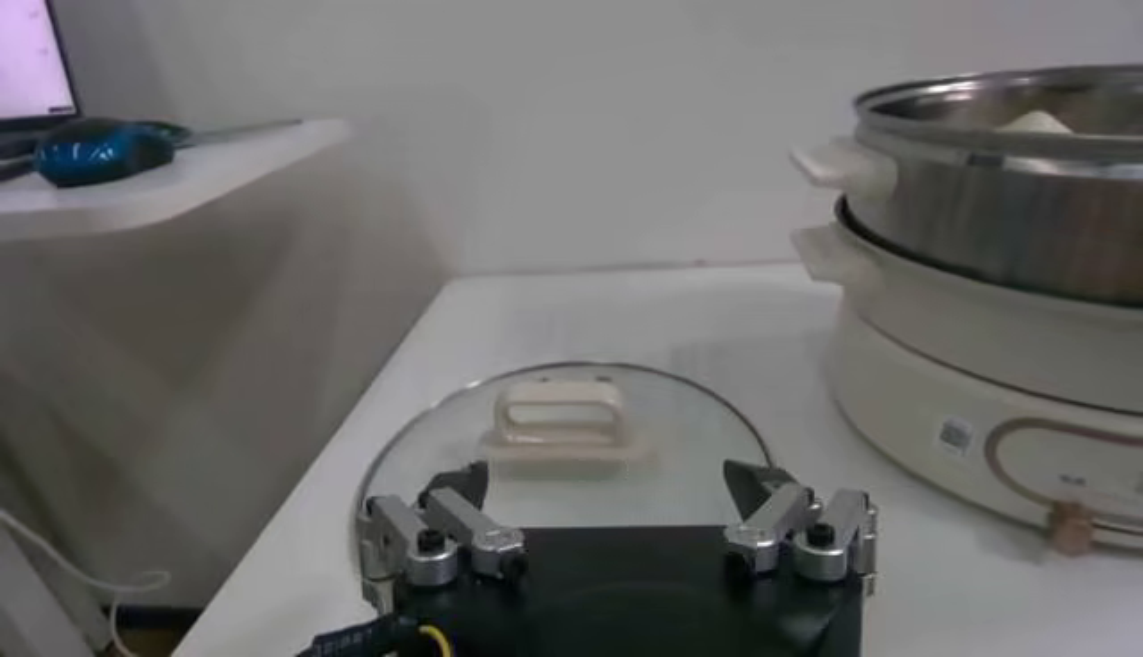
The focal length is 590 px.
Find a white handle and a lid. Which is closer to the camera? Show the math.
White handle: at (840, 165), depth ~ 34.5 cm
Lid: at (604, 441), depth ~ 38.9 cm
Comparison: 34.5 < 38.9
Closer: white handle
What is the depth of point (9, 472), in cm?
99.8
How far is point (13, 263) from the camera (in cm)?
80.9
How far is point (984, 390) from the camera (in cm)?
31.8
